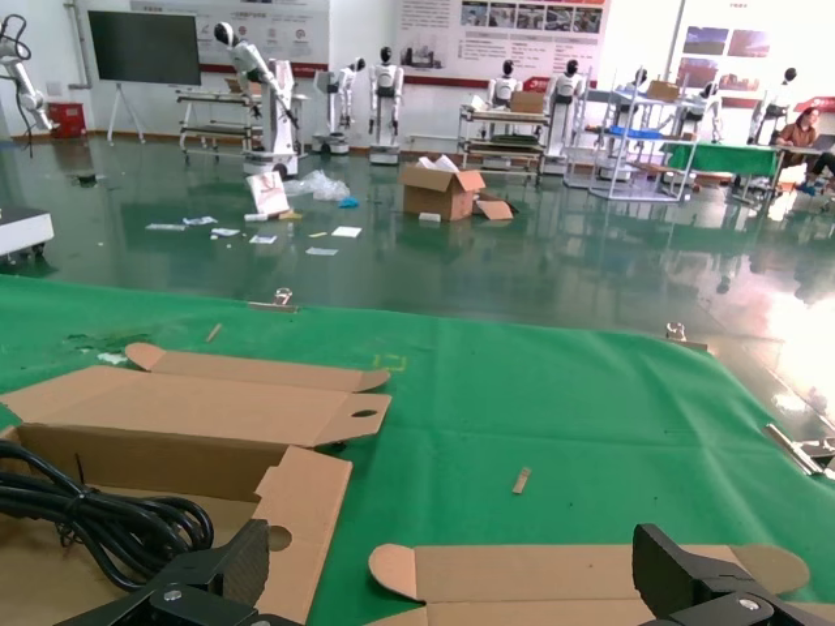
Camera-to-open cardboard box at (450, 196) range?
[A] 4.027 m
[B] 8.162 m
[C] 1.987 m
A
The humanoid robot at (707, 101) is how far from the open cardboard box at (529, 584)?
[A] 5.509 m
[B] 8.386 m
A
